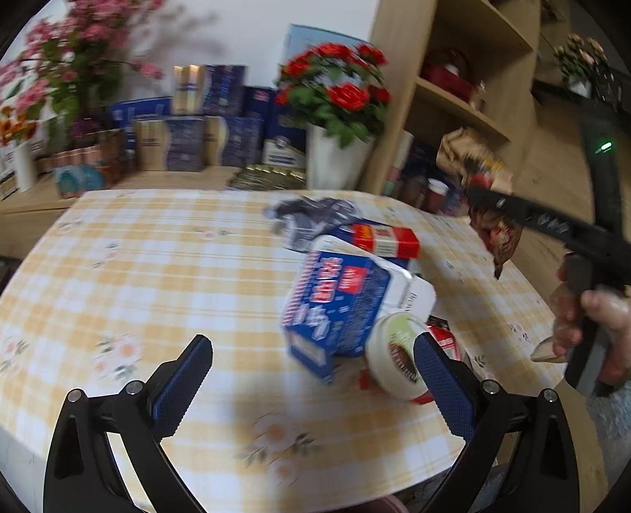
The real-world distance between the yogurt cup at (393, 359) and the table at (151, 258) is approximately 13.2 inches.
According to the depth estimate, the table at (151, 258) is 12.0 inches from the camera.
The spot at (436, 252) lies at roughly 19.8 inches from the camera.
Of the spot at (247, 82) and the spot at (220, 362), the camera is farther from the spot at (247, 82).
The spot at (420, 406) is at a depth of 8.7 inches.
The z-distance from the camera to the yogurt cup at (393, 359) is 7.4 inches.
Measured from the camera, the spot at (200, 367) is 3.6 inches away.
